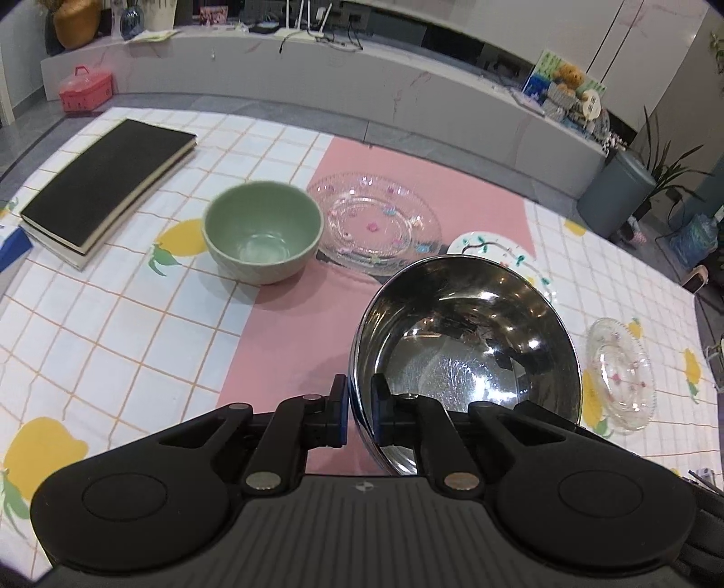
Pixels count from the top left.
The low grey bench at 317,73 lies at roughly 1125 mm from the camera.
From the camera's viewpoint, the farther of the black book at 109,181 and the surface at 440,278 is the black book at 109,181.
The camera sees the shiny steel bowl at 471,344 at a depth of 192 mm.
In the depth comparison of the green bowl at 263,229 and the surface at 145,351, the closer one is the surface at 145,351.
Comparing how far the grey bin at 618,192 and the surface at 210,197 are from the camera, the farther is the grey bin at 618,192.
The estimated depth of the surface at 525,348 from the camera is 183 mm.
